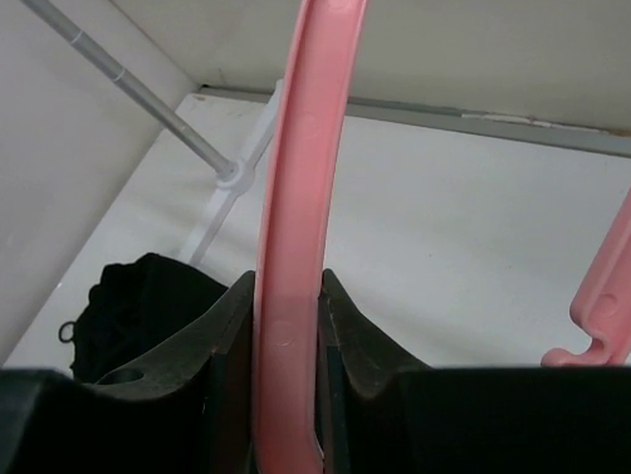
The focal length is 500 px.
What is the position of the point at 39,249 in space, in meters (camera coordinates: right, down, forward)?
(-0.506, 0.023, 0.898)

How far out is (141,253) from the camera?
0.82 m

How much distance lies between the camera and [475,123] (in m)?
0.60

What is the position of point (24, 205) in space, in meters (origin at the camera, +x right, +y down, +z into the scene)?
(-0.512, -0.055, 0.858)

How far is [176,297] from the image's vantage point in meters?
0.68

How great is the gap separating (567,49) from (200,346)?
477 mm

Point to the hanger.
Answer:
(311, 99)

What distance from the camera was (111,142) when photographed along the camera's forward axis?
929mm

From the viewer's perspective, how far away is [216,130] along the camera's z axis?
2.877 feet

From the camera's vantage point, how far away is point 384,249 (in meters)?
0.59

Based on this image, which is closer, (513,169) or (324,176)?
(324,176)

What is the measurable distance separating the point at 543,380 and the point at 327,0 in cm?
9.8

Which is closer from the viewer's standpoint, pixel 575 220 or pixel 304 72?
pixel 304 72

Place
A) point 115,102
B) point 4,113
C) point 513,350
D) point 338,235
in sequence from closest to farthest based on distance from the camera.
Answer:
point 513,350, point 338,235, point 4,113, point 115,102

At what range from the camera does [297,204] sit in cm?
11.4

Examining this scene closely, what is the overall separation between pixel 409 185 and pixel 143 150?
0.60m

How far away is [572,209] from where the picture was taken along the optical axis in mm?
496

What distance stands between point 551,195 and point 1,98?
2.698 ft
